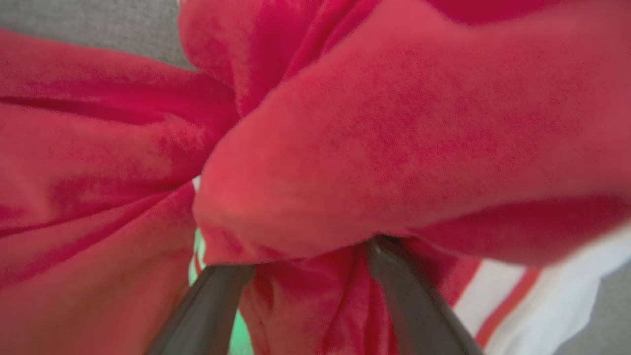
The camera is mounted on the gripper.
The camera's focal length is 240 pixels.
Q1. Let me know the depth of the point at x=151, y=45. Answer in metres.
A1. approximately 0.090 metres

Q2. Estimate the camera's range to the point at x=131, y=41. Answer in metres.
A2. approximately 0.089 metres

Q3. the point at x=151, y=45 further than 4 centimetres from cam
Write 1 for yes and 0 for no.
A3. 1

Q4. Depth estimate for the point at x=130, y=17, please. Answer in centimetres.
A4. approximately 8.8 centimetres

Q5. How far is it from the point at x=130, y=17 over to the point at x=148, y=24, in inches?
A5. approximately 0.3 inches

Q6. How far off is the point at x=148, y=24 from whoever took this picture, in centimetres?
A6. approximately 8.9 centimetres

